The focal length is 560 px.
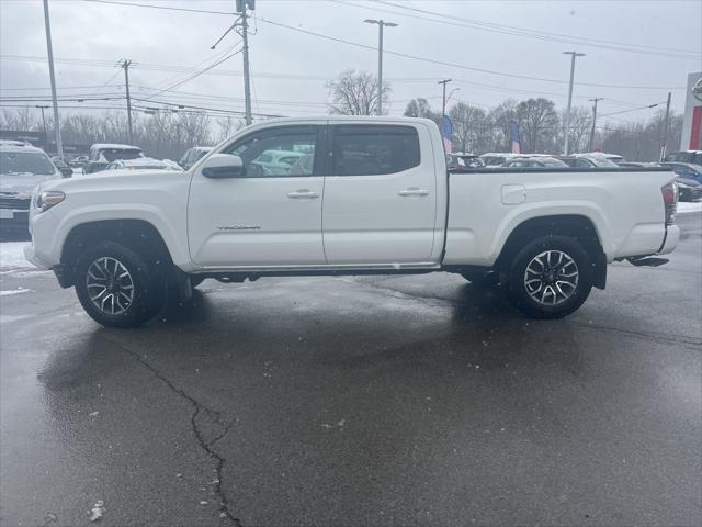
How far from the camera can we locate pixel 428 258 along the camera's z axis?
5.59 m

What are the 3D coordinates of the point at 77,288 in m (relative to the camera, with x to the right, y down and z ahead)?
(-2.73, 0.25, 5.61)

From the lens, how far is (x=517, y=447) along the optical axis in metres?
3.36

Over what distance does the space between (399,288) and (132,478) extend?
16.2 feet

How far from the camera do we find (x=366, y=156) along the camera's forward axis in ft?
18.0

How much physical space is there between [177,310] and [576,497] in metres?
4.82

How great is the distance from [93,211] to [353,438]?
350 centimetres

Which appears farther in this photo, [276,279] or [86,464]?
[276,279]

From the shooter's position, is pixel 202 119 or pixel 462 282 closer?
pixel 462 282

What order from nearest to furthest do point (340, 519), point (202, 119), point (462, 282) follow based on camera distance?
point (340, 519) < point (462, 282) < point (202, 119)

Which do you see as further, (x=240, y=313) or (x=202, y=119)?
(x=202, y=119)

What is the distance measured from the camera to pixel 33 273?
28.8ft

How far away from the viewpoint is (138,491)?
2.94 m

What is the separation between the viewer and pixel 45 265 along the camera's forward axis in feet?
18.4

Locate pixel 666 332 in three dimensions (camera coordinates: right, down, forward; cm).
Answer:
(316, 69, 562)

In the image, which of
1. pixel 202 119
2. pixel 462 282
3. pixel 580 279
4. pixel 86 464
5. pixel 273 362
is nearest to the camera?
pixel 86 464

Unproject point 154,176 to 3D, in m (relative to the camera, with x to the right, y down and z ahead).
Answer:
(-1.92, -0.85, 5.48)

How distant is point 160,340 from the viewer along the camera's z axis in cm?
536

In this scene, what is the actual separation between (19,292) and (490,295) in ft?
20.3

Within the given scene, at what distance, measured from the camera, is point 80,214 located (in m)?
5.40

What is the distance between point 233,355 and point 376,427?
183 centimetres

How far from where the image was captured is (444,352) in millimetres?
4992

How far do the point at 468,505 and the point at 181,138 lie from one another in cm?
7610
